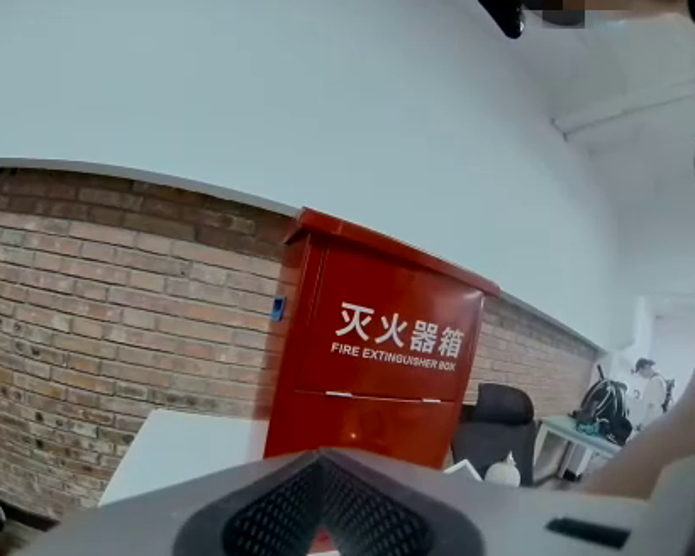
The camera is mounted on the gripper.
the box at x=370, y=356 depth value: 0.34 metres
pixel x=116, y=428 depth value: 0.54 metres
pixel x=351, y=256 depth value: 0.33 metres
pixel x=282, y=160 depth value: 0.72 metres
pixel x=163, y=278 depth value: 0.66 metres
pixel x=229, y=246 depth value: 0.75 metres
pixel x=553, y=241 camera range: 1.36 metres
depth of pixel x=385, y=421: 0.34 metres
